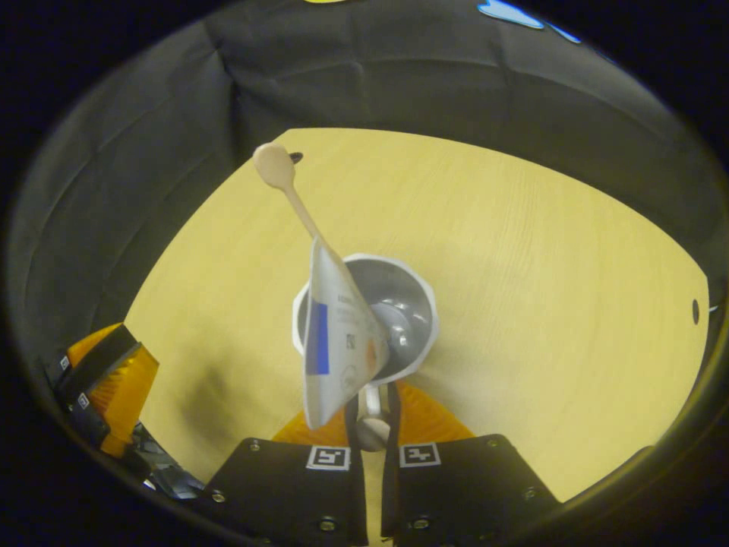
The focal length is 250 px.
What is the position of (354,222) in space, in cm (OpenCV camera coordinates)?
(-1.4, -7.6, 31.4)

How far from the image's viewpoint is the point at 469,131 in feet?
1.112

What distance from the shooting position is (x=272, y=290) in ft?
0.934

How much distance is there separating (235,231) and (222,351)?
20.8 cm

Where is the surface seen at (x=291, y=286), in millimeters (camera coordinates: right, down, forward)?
(-87, 18, 282)

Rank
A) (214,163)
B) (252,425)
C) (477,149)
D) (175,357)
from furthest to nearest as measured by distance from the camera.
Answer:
(214,163)
(477,149)
(175,357)
(252,425)

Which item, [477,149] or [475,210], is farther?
[477,149]

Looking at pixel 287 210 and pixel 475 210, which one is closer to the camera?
pixel 475 210

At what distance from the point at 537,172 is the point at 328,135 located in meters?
0.412

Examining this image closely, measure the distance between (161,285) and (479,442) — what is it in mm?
492

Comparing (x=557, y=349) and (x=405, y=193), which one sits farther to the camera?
(x=405, y=193)

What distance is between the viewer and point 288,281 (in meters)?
0.287

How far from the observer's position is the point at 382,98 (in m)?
0.357

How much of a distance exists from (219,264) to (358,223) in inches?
8.52

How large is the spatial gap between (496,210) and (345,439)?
1.096ft

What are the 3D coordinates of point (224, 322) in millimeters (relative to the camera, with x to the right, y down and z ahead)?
(-182, 71, 275)

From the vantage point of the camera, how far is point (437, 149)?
1.200 feet

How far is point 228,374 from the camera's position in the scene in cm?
23.8

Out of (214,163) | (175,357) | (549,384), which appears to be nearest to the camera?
(549,384)

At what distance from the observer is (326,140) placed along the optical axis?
422 millimetres

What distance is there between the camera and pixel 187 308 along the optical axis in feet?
0.964

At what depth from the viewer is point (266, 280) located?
293 millimetres

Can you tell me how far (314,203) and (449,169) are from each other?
21.9cm
